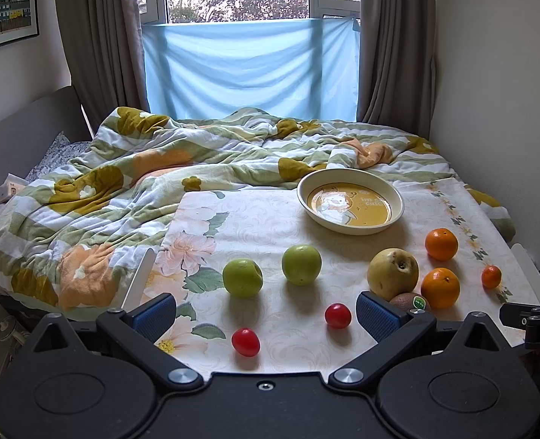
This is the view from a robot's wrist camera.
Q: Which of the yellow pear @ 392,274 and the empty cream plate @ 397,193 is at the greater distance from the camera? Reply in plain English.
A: The empty cream plate, by depth.
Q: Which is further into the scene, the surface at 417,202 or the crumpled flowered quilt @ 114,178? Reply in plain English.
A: The crumpled flowered quilt @ 114,178 is the farther one.
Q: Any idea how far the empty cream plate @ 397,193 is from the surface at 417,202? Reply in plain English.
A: I'd say 2.8 inches.
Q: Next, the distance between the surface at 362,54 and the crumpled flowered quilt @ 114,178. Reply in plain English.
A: approx 53.1 inches
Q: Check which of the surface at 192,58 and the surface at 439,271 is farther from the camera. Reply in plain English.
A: The surface at 192,58 is farther.
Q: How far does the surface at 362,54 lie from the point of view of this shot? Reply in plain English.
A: Its depth is about 50.2 inches.
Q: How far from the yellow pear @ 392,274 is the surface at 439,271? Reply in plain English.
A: I'd say 2.9 inches.
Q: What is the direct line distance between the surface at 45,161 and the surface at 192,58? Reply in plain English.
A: Approximately 38.4 inches.
